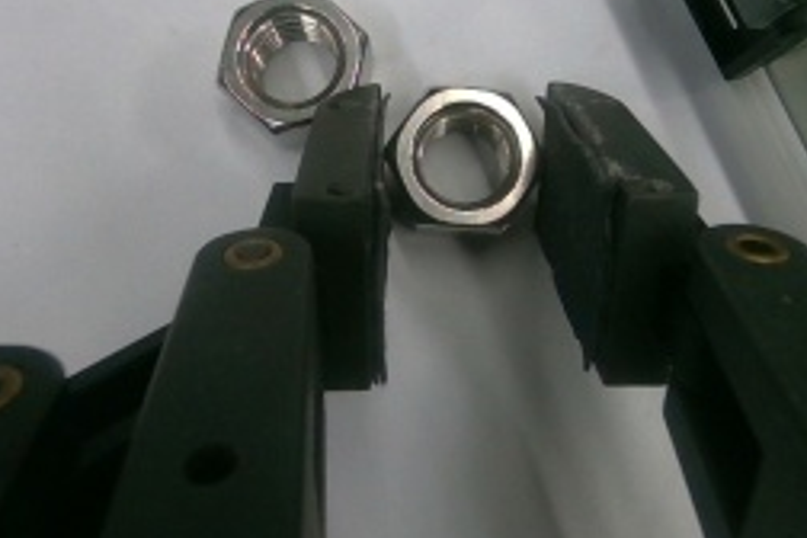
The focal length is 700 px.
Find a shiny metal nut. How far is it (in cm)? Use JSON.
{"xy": [289, 17], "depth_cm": 10.4}
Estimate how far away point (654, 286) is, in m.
0.075
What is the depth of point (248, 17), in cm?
10.2
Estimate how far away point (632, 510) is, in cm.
10.0
